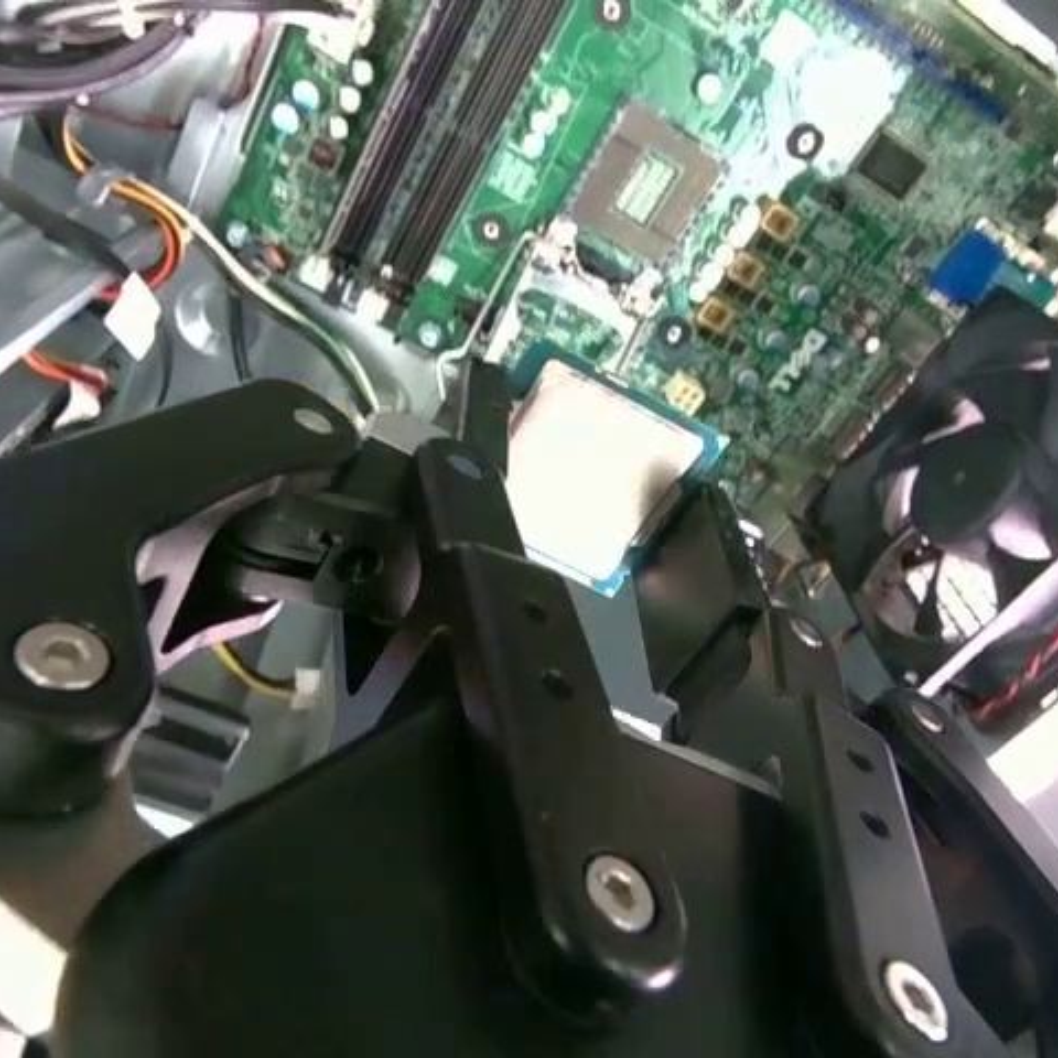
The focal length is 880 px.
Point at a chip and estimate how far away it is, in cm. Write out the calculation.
Position in the image: (649, 181)
Endpoints: (613, 245), (679, 131)
Span in the image = sqrt((679 - 613)^2 + (245 - 131)^2) = 132 px
Physical span ≈ 4.1 cm
Depth = focal length * physical span / span in the image = 880 * 4.1 / 132 = 27.3 cm
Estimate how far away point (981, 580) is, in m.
0.228
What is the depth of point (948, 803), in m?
0.105
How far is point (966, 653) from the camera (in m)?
0.211
